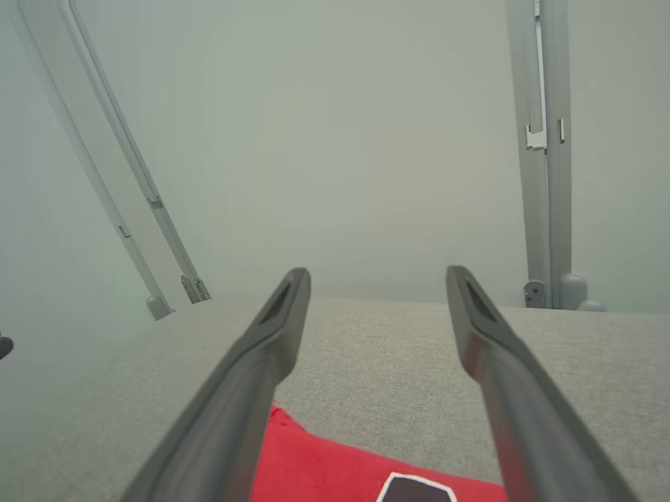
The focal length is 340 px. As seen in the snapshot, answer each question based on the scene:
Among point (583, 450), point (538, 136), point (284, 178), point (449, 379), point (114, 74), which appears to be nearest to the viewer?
point (583, 450)

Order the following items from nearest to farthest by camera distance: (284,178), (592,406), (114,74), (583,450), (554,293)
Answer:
(583,450) → (592,406) → (554,293) → (284,178) → (114,74)

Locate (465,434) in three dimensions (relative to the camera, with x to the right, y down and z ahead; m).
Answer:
(0.085, 0.119, 0.218)

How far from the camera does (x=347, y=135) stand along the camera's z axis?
657 millimetres

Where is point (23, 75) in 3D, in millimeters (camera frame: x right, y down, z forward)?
(-727, -410, 823)

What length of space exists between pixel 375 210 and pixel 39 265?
0.79m

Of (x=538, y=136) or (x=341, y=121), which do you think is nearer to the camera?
(x=538, y=136)

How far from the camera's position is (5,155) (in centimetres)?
78.5

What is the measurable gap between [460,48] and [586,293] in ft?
1.48

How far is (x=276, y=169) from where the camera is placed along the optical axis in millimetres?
787

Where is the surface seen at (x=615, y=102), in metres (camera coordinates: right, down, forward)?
(0.382, -0.204, 0.432)

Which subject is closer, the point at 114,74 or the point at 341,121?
the point at 341,121

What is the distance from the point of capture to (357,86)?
607 mm

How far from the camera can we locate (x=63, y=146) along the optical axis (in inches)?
35.62

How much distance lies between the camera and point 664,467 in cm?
16.2

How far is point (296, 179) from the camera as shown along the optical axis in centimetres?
76.9

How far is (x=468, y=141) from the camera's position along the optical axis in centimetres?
54.7

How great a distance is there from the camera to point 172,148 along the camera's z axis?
0.94m

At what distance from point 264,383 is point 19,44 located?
3.811 ft

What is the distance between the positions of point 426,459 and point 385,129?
53.5cm

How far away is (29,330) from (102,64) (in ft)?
2.28

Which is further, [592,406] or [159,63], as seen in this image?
[159,63]

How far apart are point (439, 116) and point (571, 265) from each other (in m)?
0.34
